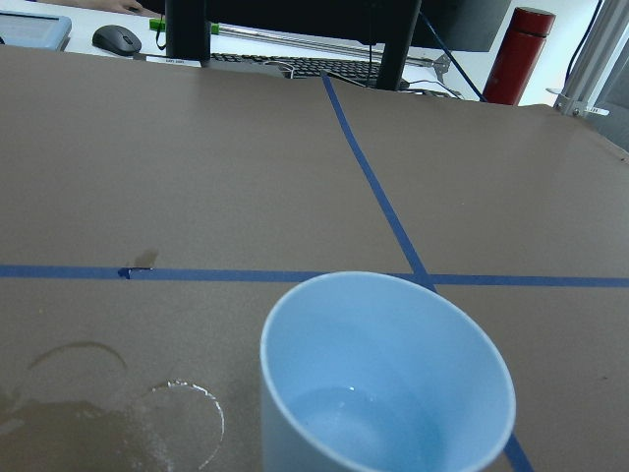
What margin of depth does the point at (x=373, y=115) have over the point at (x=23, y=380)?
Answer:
I'd say 34.8 centimetres.
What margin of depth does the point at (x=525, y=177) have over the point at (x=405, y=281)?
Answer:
I'd say 31.0 centimetres.
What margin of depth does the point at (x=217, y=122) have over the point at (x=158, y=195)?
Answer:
I'd say 12.2 centimetres.
